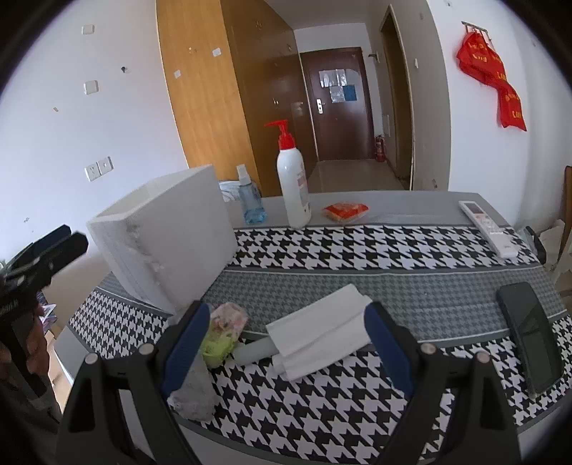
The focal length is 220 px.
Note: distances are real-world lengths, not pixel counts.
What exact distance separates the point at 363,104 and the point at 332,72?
762 millimetres

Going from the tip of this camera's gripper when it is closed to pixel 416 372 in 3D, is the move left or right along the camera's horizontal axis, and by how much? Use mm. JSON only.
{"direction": "right", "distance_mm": 45}

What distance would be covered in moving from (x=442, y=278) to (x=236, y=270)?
309 millimetres

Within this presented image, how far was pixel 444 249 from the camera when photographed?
280 mm

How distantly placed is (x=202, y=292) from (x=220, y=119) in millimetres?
1386

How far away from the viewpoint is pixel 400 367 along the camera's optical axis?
6.5 centimetres

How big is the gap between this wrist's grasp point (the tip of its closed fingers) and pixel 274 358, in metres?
0.105

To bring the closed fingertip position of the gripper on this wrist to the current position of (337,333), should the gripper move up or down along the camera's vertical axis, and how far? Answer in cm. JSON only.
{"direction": "down", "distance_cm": 5.4}

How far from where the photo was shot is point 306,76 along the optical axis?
2849mm

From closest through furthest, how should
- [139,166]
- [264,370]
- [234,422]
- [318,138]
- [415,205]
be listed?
[234,422] → [264,370] → [415,205] → [139,166] → [318,138]

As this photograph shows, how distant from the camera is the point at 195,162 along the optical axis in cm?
152.9

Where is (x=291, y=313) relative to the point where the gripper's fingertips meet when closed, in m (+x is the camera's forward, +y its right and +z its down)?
(0.124, 0.005, 0.047)

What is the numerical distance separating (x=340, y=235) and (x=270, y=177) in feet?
4.677

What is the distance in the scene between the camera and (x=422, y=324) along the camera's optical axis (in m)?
0.195

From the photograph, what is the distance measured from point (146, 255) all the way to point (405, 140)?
2.814 m

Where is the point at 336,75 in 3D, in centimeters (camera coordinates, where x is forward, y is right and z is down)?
(271.9, 81.1, -273.0)

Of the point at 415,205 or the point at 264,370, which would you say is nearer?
the point at 264,370

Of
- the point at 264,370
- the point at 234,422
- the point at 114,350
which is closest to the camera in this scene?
the point at 234,422

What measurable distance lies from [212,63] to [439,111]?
4.920ft

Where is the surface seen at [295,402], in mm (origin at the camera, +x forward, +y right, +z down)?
(161, 8, 144)

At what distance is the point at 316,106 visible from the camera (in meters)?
3.138

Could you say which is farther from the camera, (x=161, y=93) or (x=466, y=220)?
(x=161, y=93)

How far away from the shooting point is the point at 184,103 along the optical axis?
48.88 inches

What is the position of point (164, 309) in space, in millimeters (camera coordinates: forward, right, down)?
(278, -181, 97)

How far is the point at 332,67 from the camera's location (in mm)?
2642

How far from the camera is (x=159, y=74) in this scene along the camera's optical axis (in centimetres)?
106.0
